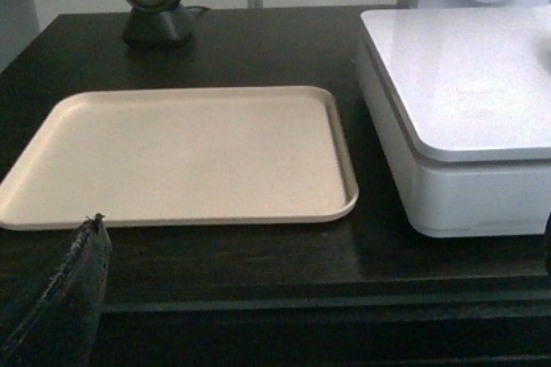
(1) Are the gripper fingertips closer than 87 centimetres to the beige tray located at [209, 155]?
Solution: Yep.
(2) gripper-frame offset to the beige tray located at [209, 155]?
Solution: Left by 7.1 centimetres, then down by 21.7 centimetres, then forward by 34.6 centimetres.
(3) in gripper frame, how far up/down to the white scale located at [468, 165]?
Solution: Down by 13.9 centimetres.
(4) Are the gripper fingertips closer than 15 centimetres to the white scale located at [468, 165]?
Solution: Nope.
